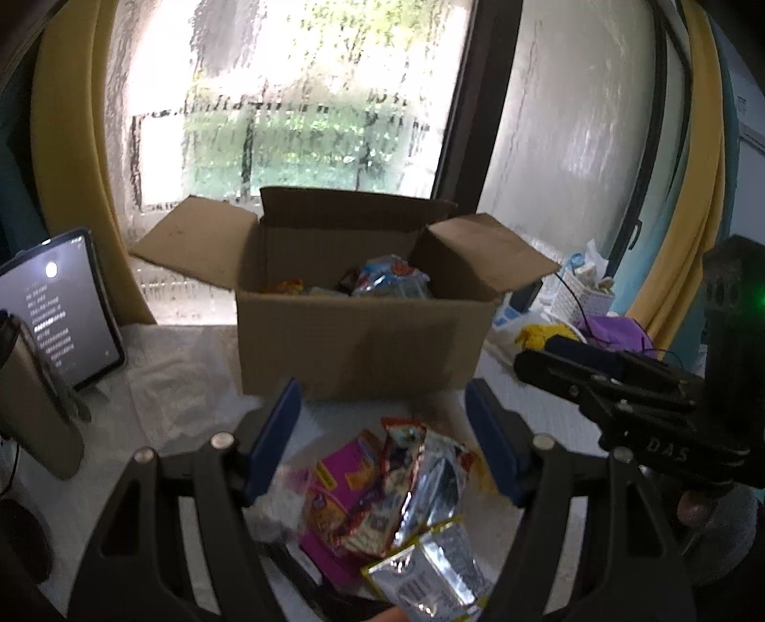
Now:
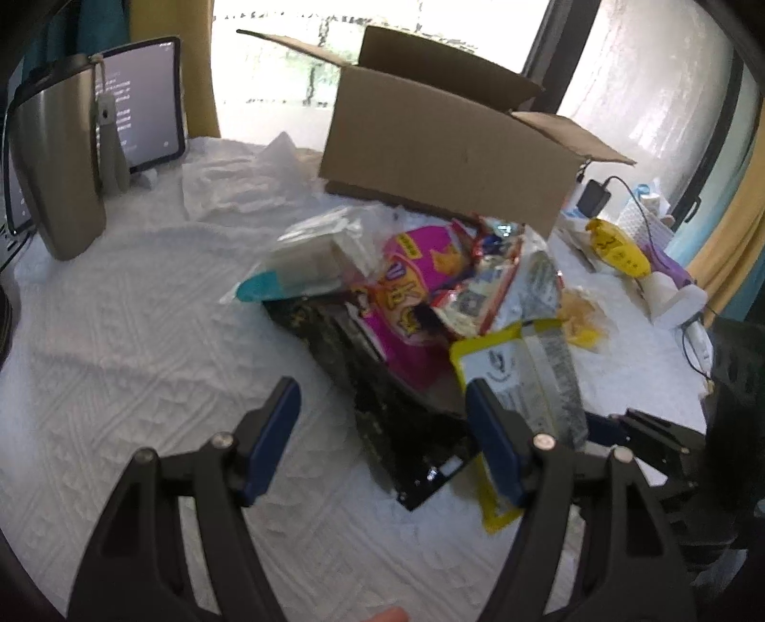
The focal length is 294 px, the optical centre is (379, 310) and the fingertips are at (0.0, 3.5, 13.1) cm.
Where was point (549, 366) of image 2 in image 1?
[444, 558]
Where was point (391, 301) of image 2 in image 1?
[319, 526]
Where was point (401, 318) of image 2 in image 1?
[329, 538]
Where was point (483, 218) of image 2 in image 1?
[389, 427]
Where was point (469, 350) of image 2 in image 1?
[377, 564]
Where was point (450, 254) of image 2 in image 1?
[364, 469]
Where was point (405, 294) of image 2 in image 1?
[329, 520]
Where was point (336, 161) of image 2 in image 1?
[254, 381]
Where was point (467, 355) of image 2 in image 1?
[375, 567]
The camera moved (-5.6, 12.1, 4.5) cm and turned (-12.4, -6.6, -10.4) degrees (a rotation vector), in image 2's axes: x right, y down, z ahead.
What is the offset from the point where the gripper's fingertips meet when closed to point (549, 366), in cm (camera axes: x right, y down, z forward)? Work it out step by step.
Match in image 1: (444, 558)
Lens distortion: too large to triangulate
Depth by eye: about 13.8 cm
Right of the camera: about 9.2 cm
Down from the camera: about 3.1 cm
Offset = (right, down, depth) - fingertips = (9.2, 3.1, 13.8) - (0.0, 3.5, 13.1) = (9.2, -0.4, 0.7) cm
Would closing now pinch that exact spot? no
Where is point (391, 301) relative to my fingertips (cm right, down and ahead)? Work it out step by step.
Match in image 1: (319, 526)
Lens distortion: too large to triangulate
Depth by eye: about 17.2 cm
Right of the camera = (x - centre x) * depth / focal length = (391 - 379) * 17.2 / 294 = 0.7 cm
Down from the camera = (y - centre y) * depth / focal length = (301 - 310) * 17.2 / 294 = -0.5 cm
Offset = (right, down, depth) - fingertips = (0.7, -0.5, 17.2) - (0.0, 3.5, 13.1) = (0.7, -4.0, 4.1) cm
Would closing now pinch that exact spot? no
